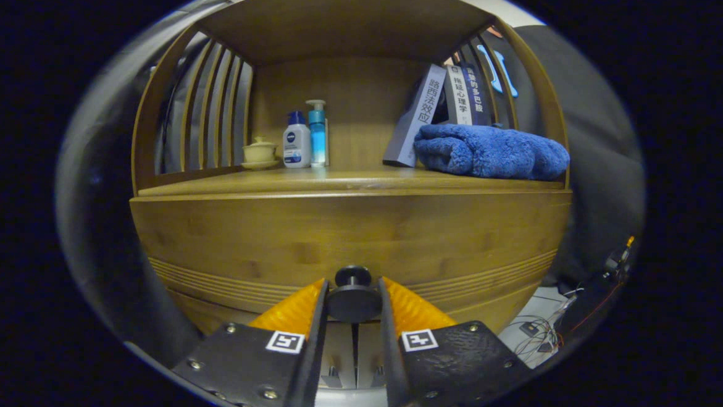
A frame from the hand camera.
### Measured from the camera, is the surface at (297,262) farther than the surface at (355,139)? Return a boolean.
false

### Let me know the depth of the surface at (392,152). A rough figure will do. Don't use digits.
three hundred eighty-eight millimetres

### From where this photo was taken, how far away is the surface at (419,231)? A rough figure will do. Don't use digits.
one hundred forty-one millimetres

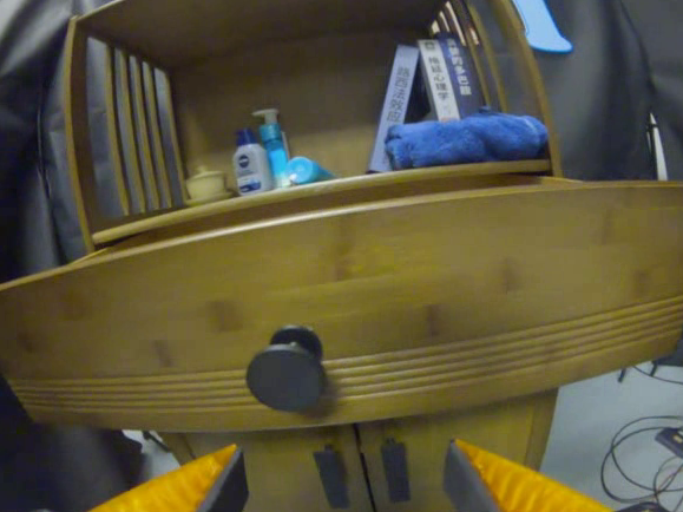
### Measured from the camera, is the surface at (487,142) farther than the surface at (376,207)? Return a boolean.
true

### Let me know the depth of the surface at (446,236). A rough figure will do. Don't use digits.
one hundred ninety-three millimetres

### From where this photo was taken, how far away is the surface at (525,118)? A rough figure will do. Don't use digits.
three hundred sixty-six millimetres

